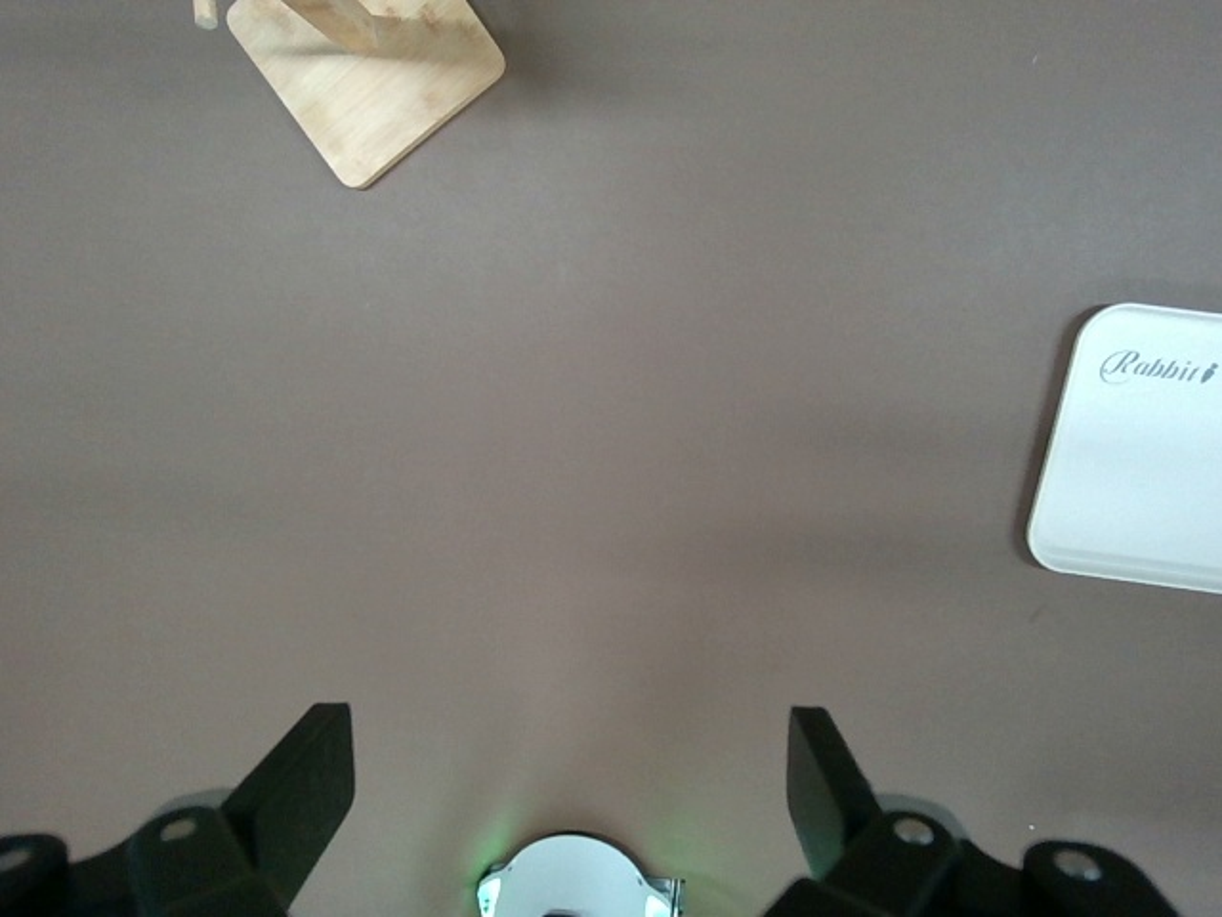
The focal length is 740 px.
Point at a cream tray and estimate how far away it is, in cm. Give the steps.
Location: (1144, 461)
Edge pixels: (1120, 579), (1152, 306)
Apparent span = √((1152 - 1120)² + (579 - 306)²) = 275 px
Real span ≈ 22.3 cm
Depth = focal length · real span / apparent span = 740 · 22.3 / 275 = 60.0 cm
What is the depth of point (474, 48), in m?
0.56
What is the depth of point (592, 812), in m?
0.70
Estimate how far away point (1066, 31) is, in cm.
53.6
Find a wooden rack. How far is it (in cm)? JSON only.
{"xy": [371, 75], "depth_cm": 56.7}
